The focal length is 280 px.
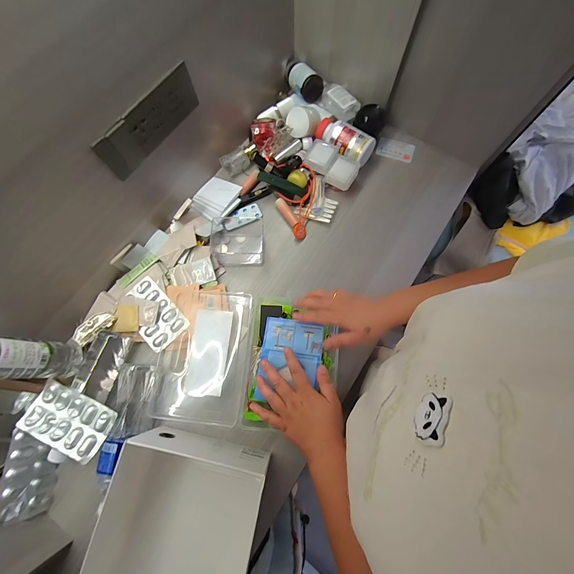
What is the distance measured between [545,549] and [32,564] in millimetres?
607

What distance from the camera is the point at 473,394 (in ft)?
0.70

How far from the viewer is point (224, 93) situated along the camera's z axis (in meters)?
0.65

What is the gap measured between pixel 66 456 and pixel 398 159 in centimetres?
86.2

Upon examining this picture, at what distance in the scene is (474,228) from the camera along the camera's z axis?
2.720ft

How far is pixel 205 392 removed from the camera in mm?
485

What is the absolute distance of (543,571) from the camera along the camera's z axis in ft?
0.46

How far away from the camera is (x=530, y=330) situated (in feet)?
0.63

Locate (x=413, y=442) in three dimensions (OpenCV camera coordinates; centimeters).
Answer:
(10.8, 13.4, 23.8)

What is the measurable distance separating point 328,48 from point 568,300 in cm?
66.8

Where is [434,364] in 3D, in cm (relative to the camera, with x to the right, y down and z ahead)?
(13.3, 7.0, 25.1)

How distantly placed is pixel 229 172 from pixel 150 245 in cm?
24.1

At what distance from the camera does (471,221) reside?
818 mm

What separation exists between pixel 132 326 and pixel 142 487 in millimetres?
309

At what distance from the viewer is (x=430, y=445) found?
0.729 feet

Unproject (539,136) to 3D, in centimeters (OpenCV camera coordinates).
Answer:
(67.5, -40.1, 74.0)

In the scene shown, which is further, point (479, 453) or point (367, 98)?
point (367, 98)

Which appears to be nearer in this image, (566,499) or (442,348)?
(566,499)

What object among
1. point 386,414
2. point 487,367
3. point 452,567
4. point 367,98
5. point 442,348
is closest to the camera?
point 452,567

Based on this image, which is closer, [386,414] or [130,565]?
[386,414]

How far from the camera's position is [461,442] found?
0.20 metres

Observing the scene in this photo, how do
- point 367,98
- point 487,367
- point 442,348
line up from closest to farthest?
point 487,367 < point 442,348 < point 367,98

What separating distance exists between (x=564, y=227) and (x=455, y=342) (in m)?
0.95
